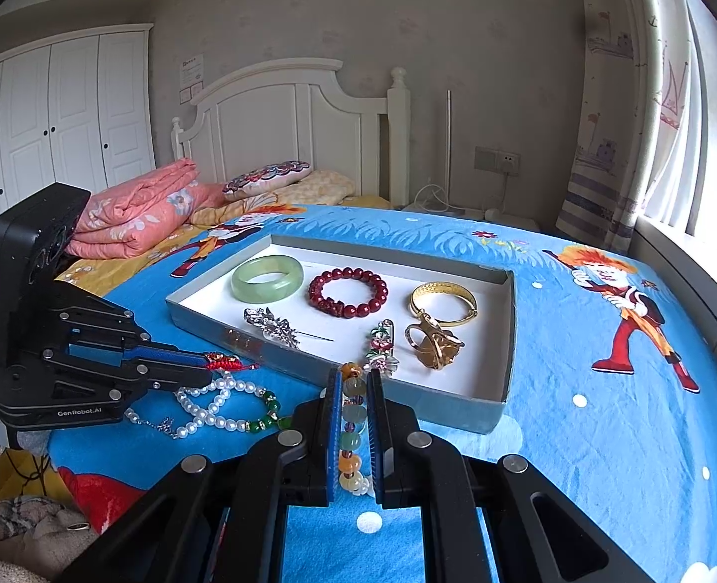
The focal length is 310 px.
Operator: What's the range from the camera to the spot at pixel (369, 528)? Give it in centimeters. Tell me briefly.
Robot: 11.8 centimeters or so.
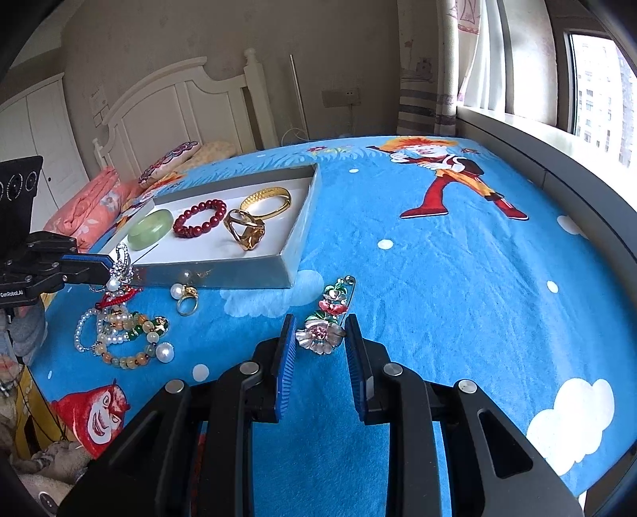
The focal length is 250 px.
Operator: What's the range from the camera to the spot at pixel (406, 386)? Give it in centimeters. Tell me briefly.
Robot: 6.8 centimeters or so.
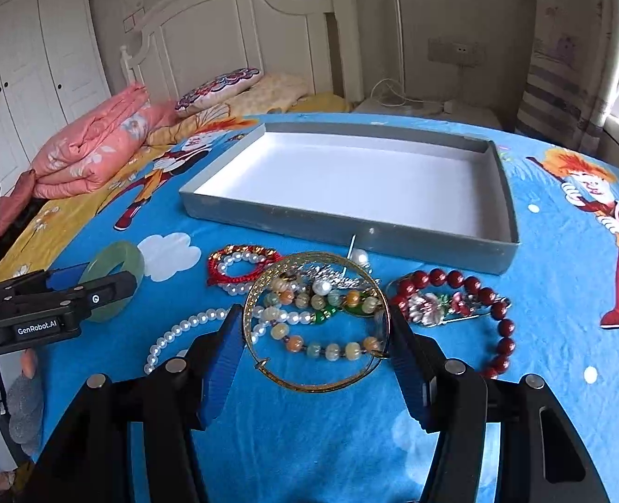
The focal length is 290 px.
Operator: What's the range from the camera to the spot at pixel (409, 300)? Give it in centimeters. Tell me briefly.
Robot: 15.9 centimeters or so.
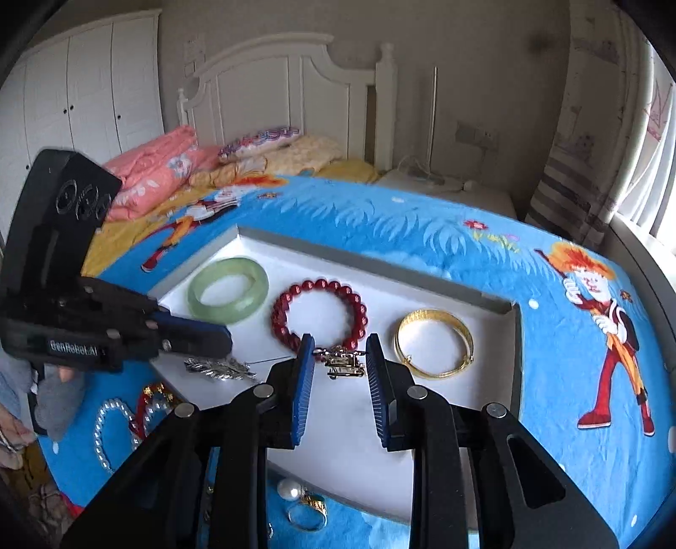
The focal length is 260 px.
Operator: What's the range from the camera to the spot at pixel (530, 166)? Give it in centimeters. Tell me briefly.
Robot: 76.1 centimeters or so.
